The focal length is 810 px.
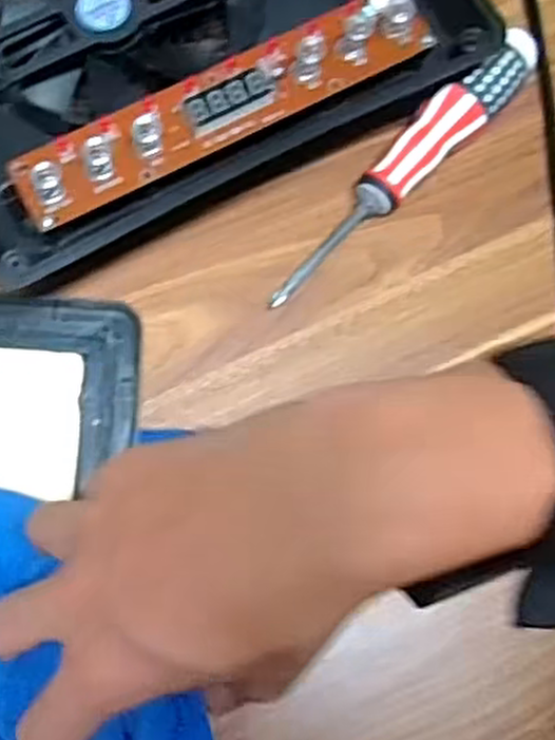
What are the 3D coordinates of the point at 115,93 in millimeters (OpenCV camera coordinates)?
(-85, -144, 413)

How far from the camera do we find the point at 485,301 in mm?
426

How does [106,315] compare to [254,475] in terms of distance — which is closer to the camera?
[254,475]

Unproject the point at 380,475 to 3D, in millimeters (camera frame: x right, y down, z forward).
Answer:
(26, 28, 221)

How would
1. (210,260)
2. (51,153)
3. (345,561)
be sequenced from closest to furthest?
(345,561)
(51,153)
(210,260)

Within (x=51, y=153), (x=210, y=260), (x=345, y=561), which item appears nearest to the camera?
(x=345, y=561)

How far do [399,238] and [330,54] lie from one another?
98mm

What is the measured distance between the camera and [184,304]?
40.6 centimetres

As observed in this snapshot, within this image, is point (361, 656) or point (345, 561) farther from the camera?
point (361, 656)

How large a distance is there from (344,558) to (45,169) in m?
0.223

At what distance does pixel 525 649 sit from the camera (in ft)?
1.253

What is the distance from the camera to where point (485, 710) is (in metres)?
0.377

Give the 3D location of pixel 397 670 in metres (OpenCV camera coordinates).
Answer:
(0.052, 0.136, 0.376)

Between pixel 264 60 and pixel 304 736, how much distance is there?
312 mm

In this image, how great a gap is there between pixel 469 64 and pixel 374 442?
26.6 cm

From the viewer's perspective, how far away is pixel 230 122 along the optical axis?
0.376 m

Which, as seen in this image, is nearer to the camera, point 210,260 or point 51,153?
point 51,153

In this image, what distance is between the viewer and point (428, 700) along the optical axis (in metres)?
0.376

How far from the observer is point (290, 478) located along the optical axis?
0.227 m

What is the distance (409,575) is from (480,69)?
29.1 cm

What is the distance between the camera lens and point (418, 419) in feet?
0.729

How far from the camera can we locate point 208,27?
0.435 meters

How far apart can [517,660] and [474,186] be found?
23.6 centimetres
